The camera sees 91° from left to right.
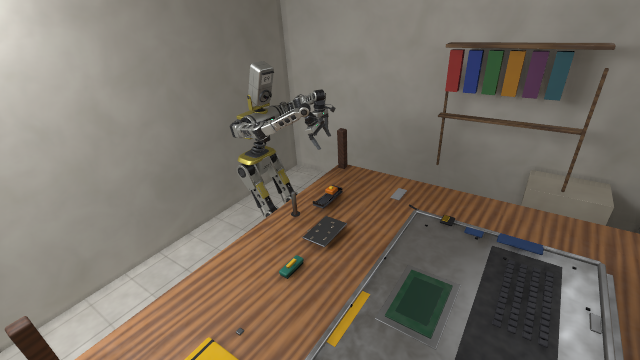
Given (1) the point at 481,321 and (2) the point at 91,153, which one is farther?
(2) the point at 91,153

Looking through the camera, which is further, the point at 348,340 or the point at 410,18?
the point at 410,18

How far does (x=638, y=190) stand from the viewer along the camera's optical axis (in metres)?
2.253

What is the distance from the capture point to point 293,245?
162.3 cm

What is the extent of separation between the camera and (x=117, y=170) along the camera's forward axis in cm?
233.9

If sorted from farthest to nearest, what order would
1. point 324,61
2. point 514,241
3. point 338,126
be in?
point 338,126 > point 324,61 > point 514,241

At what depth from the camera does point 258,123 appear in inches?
70.06

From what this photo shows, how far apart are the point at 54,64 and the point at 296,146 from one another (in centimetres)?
249.3

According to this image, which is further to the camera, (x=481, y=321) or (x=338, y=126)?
(x=338, y=126)

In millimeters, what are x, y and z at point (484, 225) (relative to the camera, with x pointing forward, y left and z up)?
(1672, -866, -240)

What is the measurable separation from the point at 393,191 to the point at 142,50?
2034mm

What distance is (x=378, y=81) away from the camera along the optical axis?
3.018m

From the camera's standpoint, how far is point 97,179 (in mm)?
2243

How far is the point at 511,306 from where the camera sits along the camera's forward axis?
3.816ft

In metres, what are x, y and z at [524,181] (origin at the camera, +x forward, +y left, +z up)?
(2.658, -1.712, -0.013)

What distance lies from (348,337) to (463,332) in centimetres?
39.3

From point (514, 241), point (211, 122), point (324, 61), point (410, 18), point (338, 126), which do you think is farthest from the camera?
point (338, 126)

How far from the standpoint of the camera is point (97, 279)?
2402mm

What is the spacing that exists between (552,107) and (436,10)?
1.136 meters

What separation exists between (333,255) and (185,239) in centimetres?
189.9

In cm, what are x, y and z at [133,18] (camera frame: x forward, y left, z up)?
(219.4, 128.8, 111.6)

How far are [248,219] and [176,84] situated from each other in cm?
137.0

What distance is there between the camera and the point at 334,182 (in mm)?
2172
